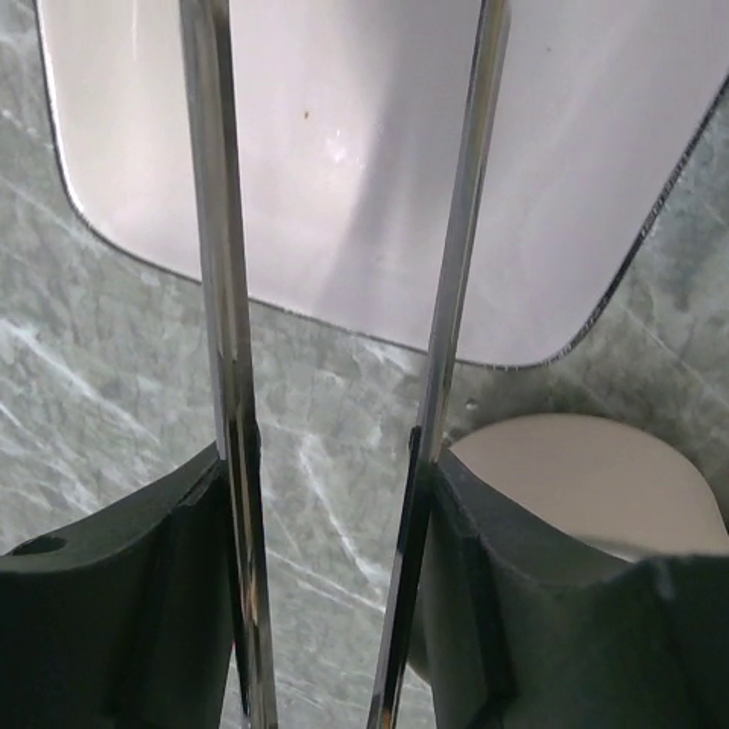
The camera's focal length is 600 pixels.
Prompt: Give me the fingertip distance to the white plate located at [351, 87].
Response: 9.1 centimeters

